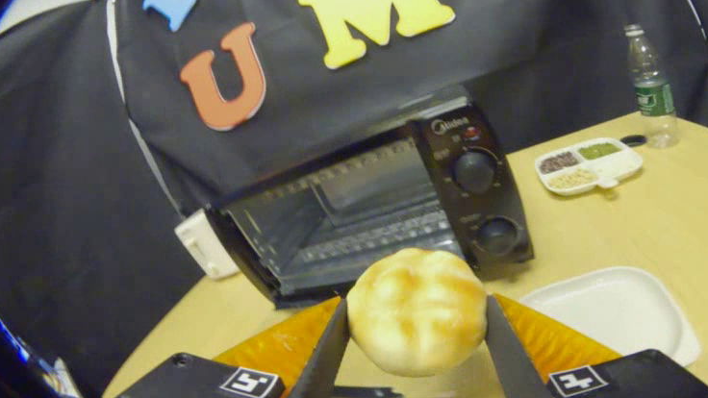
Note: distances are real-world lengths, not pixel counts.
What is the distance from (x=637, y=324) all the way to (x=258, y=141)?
3.044 feet

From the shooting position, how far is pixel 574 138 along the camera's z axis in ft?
1.628

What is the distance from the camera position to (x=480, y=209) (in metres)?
0.277

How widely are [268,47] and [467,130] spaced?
2.413 ft

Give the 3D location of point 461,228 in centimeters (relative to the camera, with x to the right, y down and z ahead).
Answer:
(10.7, 3.5, 29.5)

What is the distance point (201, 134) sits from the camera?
90.3 centimetres

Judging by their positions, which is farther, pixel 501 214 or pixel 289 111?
pixel 289 111

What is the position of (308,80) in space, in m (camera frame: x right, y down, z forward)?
(-0.133, -0.351, 0.755)

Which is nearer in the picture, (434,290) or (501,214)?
(434,290)

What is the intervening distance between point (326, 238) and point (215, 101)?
0.681 m

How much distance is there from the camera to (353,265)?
1.256ft

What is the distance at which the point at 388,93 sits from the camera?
0.714 metres

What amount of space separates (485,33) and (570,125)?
0.337 m

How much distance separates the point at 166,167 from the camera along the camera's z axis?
39.24 inches

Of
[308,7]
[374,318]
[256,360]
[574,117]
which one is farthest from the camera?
[308,7]

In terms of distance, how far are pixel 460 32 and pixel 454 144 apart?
54.8 cm

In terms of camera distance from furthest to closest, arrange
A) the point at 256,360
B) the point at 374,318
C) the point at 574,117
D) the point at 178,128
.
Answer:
the point at 178,128
the point at 574,117
the point at 374,318
the point at 256,360

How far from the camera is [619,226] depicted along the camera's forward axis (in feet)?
0.823

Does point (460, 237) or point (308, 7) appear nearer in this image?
point (460, 237)

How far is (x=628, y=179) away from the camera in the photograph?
0.301 m

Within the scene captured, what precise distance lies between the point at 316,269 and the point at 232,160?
2.126 feet

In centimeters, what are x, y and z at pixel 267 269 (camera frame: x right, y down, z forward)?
(-12.1, 10.9, 40.1)

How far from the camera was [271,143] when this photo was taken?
33.50 inches
